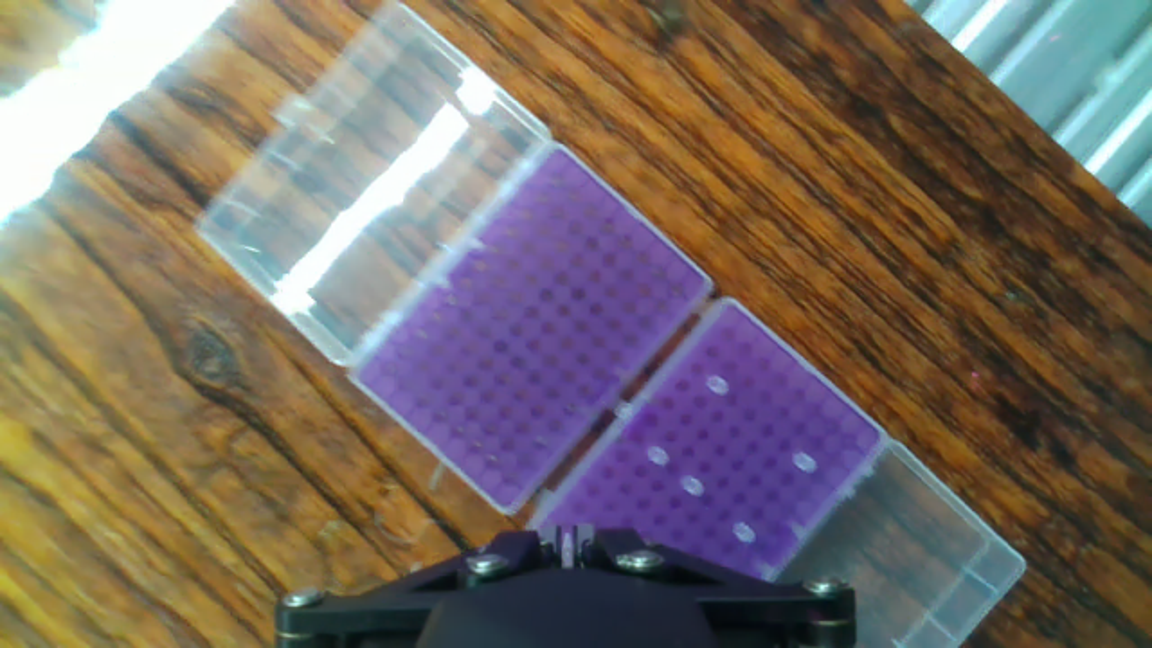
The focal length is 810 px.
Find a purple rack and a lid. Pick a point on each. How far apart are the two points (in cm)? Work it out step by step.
Purple rack: pixel (517, 348), depth ≈ 34.3 cm
Lid: pixel (405, 141), depth ≈ 35.5 cm
Difference in the image plane ≈ 10.3 cm
Depth difference = 35.5 - 34.3 = 1.2 cm
Straight-line distance = sqrt(difference in the image plane^2 + depth difference^2) = sqrt(10.3^2 + 1.2^2) = 10.4 cm
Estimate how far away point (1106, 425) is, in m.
0.36
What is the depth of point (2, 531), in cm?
35.3
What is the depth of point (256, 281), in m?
0.35
